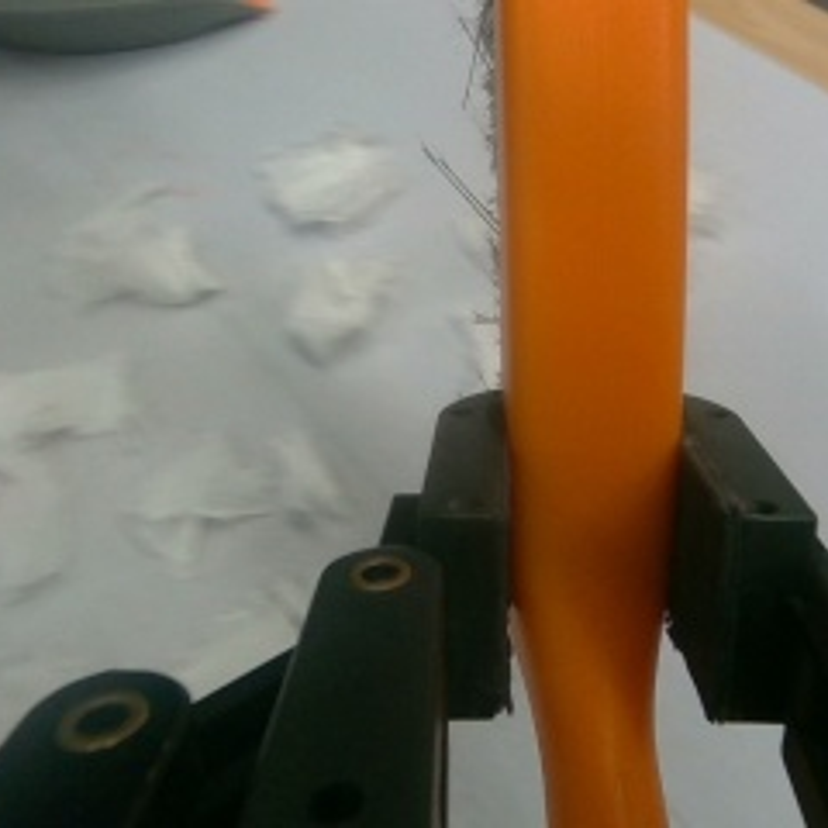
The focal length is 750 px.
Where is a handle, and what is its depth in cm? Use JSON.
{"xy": [591, 260], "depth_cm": 8.6}
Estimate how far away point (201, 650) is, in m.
0.21
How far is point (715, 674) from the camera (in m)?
0.08
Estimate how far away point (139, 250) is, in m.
0.30
